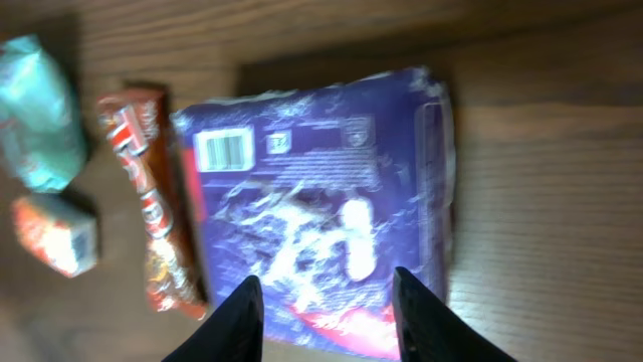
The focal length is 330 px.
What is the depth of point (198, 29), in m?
0.205
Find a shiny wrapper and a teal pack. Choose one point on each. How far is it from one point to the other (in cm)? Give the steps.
Shiny wrapper: at (135, 122), depth ≈ 21.5 cm
Teal pack: at (43, 149), depth ≈ 24.8 cm
Gap in the image plane ≈ 9.1 cm
Depth gap = 24.8 − 21.5 = 3.3 cm
Distance = √(gap in the image plane² + depth gap²) = √(9.1² + 3.3²) = 9.7 cm
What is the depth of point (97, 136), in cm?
26.8
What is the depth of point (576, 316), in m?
0.160
